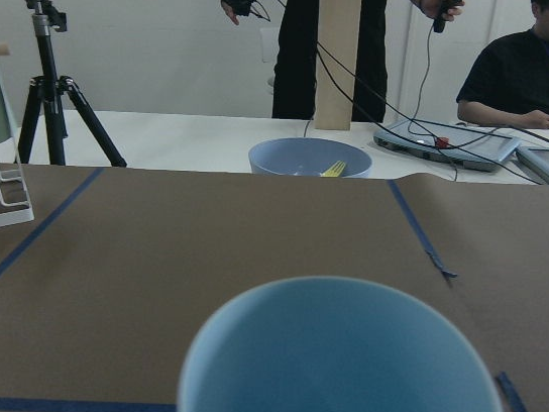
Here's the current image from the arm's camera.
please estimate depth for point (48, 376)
31.4 centimetres or so.
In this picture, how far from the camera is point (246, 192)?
Approximately 58.9 centimetres.
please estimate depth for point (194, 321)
Depth: 36.8 centimetres.
